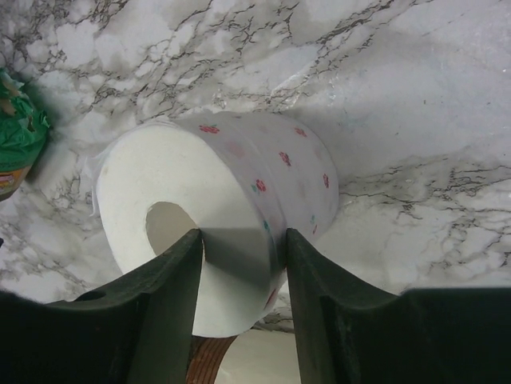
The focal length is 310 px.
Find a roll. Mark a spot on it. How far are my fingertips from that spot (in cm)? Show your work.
Where the fingertips would meet: pixel (244, 235), depth ≈ 14.9 cm
Roll: pixel (231, 172), depth ≈ 12.8 cm
Forward = object depth - fingertip depth = 12.8 - 14.9 = -2.1 cm
Right of the fingertips ≈ -0.4 cm
Down from the fingertips ≈ -2.8 cm
Straight-line distance = sqrt(forward^2 + right^2 + down^2) = sqrt((-2.1)^2 + (-0.4)^2 + (-2.8)^2) = 3.5 cm
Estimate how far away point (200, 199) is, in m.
0.138
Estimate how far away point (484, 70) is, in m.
0.171
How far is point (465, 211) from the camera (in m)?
0.194
